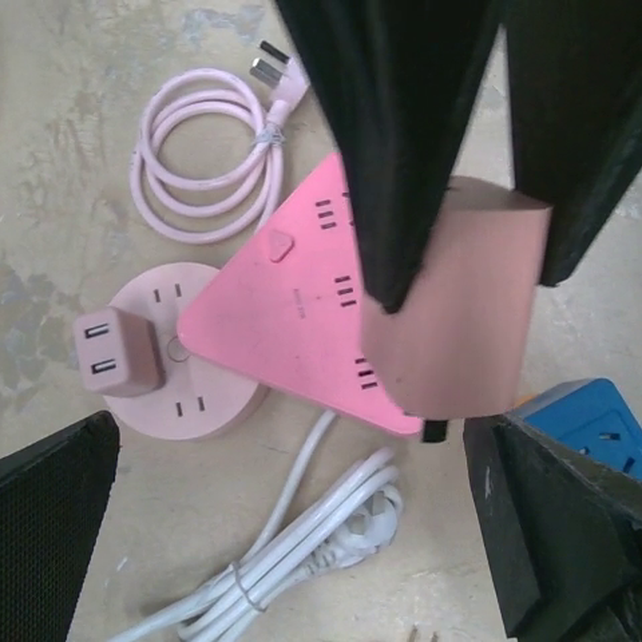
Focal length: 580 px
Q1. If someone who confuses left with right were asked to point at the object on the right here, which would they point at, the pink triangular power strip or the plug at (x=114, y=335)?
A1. the plug

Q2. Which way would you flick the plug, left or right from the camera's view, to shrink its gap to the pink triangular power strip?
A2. right

